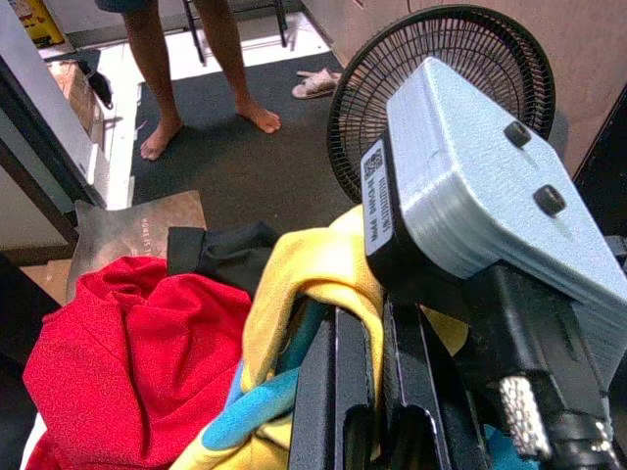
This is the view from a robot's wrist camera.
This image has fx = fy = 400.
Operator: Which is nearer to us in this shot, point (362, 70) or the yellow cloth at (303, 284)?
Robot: yellow cloth at (303, 284)
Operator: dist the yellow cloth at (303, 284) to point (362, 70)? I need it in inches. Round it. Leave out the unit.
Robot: 19
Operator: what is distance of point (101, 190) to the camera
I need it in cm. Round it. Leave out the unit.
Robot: 107
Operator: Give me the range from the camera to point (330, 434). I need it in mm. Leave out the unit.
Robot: 62
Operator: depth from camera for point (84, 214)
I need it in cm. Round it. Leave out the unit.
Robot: 102
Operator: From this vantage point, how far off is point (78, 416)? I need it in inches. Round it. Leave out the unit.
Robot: 10
